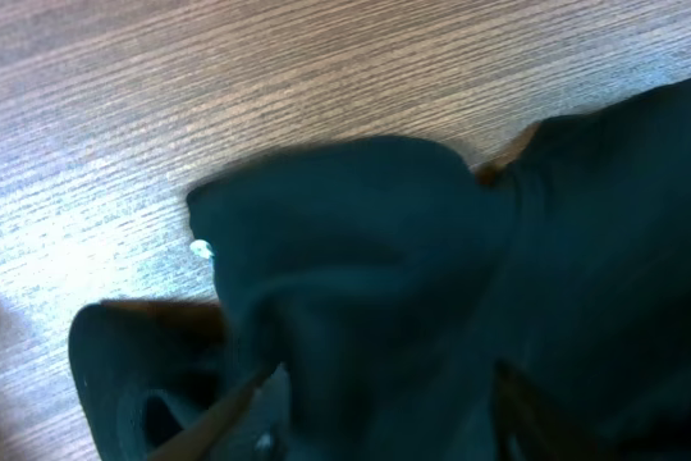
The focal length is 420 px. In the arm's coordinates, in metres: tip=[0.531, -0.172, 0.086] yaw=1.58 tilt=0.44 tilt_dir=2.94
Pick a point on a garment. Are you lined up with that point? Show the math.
Garment: at (604, 270)
Going straight down, the gripper lands at: (371, 301)
Gap right in the image: about 0.109 m
Gap up in the image: about 0.013 m
Image right, in the arm's axes = (cos(yaw), sin(yaw)) = (cos(1.58), sin(1.58)) = (-0.009, 1.000)
Image up, in the arm's axes = (-sin(yaw), cos(yaw)) = (-1.000, -0.009)
Move = gap right * image right + gap up * image up = 0.109 * (-0.009, 1.000) + 0.013 * (-1.000, -0.009) = (-0.014, 0.109) m
Target = tip + move = (0.531, -0.172) + (-0.014, 0.109) = (0.517, -0.063) m
Distance to move = sqrt((-0.014)^2 + 0.109^2) = 0.110 m
Lined up (within 0.02 m)? 0.110 >= 0.02, so no
